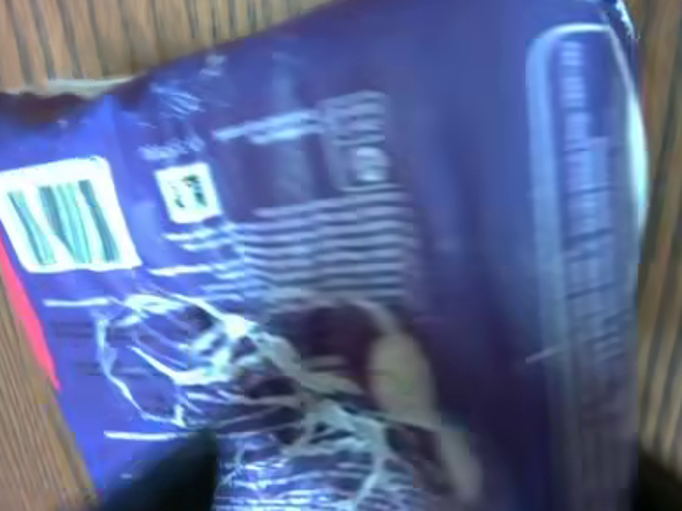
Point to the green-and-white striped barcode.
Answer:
(64, 223)

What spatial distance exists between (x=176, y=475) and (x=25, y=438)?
212mm

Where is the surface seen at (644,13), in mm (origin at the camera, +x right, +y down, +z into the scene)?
(59, -47, 103)

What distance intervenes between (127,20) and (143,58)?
1.0cm

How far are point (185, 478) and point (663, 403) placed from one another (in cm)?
11.2

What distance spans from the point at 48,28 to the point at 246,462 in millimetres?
137

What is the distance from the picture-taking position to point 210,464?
82 mm

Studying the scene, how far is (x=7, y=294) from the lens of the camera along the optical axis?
21.9 cm

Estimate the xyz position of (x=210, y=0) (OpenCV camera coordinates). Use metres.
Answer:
(-0.031, -0.062, 0.141)

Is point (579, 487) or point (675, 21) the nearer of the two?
point (579, 487)

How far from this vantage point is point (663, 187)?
0.113 meters

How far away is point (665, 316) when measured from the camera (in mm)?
123

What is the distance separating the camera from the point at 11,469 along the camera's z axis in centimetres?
26.6

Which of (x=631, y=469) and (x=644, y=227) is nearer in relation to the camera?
(x=631, y=469)

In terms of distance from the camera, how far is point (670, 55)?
0.103 meters

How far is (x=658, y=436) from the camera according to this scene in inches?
5.29

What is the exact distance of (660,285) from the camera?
121mm
